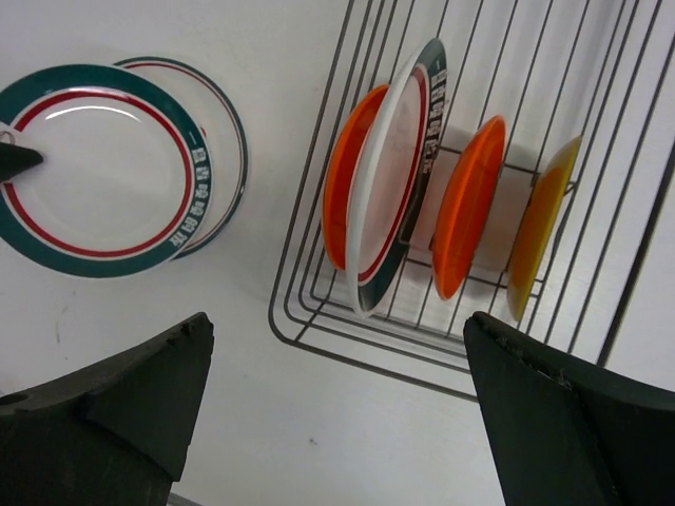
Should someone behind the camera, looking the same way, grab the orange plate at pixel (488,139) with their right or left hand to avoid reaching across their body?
Right
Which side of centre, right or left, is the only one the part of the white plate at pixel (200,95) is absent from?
Right
